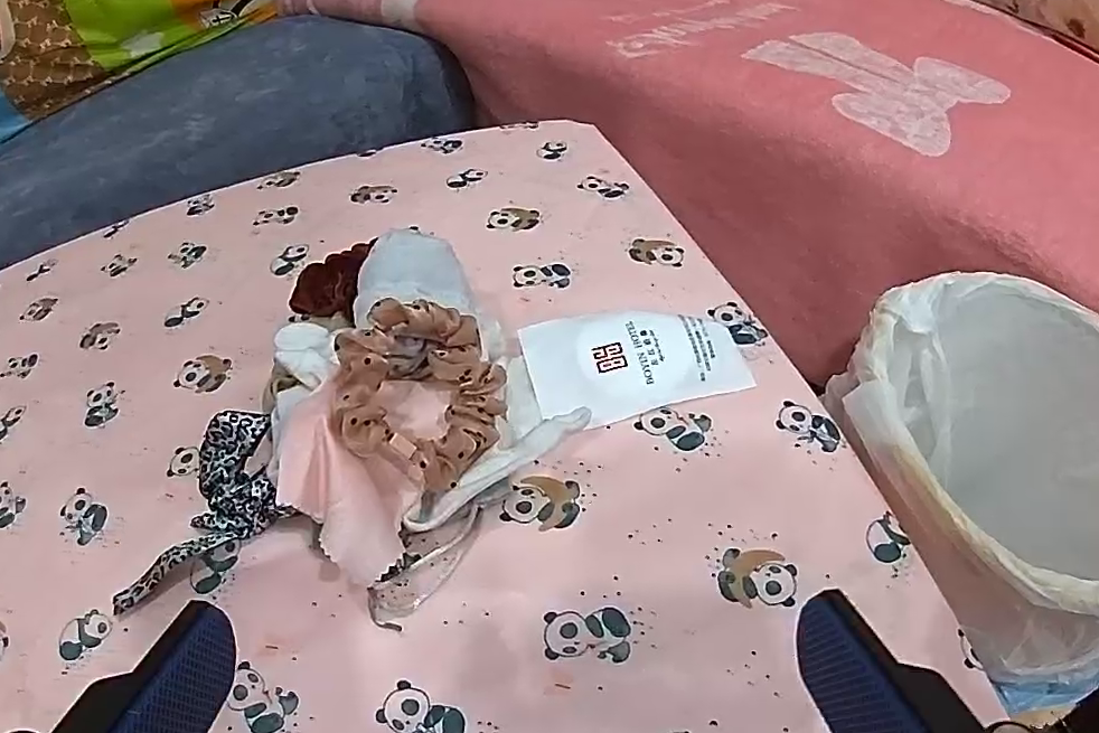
Query: Which is horizontally closer to the image's right edge, the brown scrunchie located at [421, 398] or the white hotel packet located at [632, 363]?
Result: the white hotel packet
Query: Which direction should a lid resting on the brown scrunchie located at [421, 398] be shifted in the image to cover the white hotel packet located at [632, 363] instead, left or right?
Result: right
Query: Rotate the picture 90 degrees clockwise: which edge, top or bottom, is the dark red scrunchie located at [321, 283] now closer to?
Result: top
